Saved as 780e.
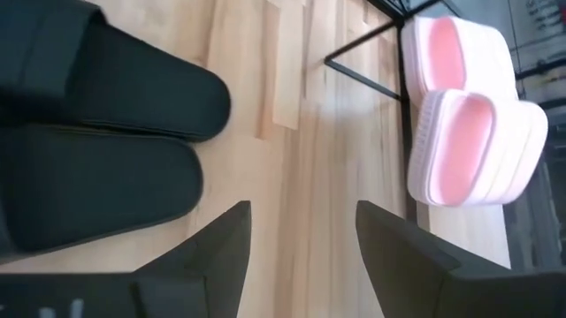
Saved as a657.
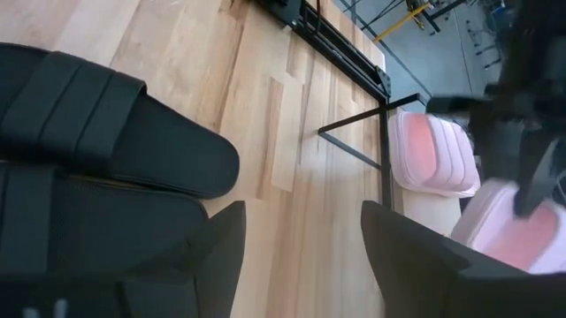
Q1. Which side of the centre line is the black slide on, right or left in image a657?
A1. Left

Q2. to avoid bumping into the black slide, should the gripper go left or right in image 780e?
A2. Right

